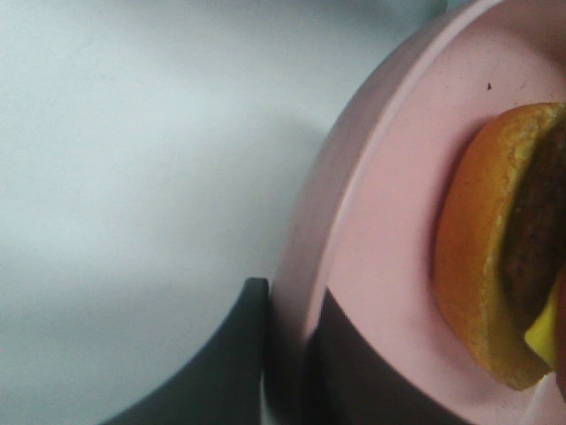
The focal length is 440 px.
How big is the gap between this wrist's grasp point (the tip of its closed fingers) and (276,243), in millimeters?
150

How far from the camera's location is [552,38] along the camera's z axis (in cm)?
14.6

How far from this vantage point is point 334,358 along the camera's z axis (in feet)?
0.27

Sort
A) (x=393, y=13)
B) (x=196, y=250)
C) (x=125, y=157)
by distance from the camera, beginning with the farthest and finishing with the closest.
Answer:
1. (x=393, y=13)
2. (x=196, y=250)
3. (x=125, y=157)

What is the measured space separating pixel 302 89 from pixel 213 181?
85 mm

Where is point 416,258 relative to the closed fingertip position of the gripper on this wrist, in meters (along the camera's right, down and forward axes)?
(0.044, -0.011, 0.027)

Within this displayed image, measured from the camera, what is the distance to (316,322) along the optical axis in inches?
3.62

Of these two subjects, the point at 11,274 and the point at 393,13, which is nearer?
the point at 11,274

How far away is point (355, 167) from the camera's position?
8.7 centimetres

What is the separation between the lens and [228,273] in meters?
0.25

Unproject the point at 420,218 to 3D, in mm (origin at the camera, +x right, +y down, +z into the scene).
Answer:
(45, 7, 147)

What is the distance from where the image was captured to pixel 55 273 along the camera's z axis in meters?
0.19

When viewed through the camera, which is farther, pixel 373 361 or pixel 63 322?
pixel 63 322

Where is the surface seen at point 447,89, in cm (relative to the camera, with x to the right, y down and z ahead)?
(5.1, -3.3, 13.9)

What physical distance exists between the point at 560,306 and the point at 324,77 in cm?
20.4

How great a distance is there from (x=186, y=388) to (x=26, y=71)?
16.2 centimetres

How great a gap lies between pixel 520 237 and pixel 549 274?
12 mm

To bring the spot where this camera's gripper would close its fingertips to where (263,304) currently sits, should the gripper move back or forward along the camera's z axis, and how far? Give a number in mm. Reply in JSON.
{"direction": "back", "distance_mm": 20}

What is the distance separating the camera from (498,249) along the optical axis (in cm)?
13.4

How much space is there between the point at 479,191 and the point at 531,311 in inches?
1.49

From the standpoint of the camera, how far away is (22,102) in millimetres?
179

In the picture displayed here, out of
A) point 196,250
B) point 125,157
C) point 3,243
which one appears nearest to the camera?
point 3,243

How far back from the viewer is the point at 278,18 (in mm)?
259

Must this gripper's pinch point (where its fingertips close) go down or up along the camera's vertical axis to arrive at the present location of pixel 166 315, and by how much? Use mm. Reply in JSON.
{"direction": "down", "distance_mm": 29}

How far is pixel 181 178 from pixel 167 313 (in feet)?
0.23

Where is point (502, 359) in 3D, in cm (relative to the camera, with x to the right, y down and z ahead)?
(6.8, 5.0, 13.8)

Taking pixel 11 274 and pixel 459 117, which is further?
pixel 11 274
